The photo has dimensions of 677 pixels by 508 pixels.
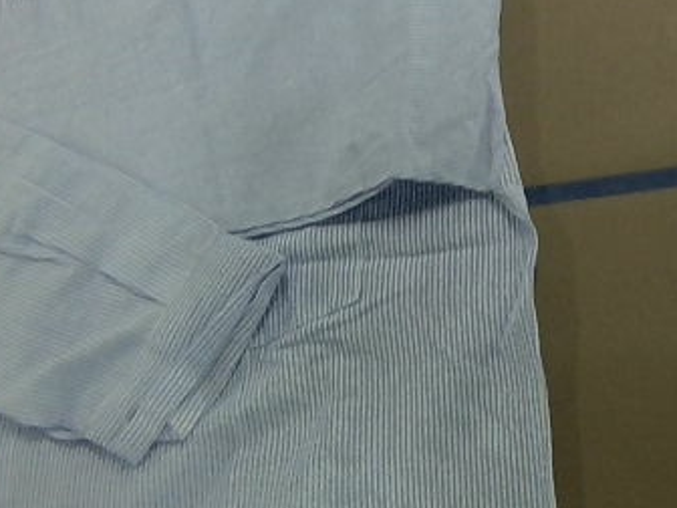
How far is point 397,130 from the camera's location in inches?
17.27

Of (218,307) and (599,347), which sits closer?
(599,347)

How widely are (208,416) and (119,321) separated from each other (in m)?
0.07

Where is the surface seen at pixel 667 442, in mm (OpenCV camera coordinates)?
(136, 78, 370)

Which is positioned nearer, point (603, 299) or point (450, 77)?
point (603, 299)

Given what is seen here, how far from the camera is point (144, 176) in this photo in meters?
0.49

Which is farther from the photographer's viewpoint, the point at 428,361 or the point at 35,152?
the point at 35,152

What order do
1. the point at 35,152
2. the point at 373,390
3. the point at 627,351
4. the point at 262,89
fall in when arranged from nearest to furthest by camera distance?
1. the point at 627,351
2. the point at 373,390
3. the point at 262,89
4. the point at 35,152

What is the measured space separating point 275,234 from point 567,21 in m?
0.17

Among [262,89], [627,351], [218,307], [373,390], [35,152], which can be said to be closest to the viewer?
[627,351]

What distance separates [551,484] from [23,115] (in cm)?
34.0

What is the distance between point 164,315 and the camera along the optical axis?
45.3 centimetres

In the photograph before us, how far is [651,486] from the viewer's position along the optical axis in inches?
14.45

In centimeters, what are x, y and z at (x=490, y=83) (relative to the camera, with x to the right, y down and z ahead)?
(7.1, -8.0, 43.3)

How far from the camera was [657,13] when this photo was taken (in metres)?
0.43

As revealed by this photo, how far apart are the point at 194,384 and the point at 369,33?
19.1 centimetres

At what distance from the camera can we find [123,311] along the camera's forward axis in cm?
46.2

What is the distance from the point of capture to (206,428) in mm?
429

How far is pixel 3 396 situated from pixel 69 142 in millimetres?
135

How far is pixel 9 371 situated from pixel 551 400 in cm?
26.0

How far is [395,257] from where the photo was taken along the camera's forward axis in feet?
1.41

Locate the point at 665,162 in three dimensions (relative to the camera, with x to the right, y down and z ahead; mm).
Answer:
(147, -42, 408)

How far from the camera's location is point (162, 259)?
46.4cm
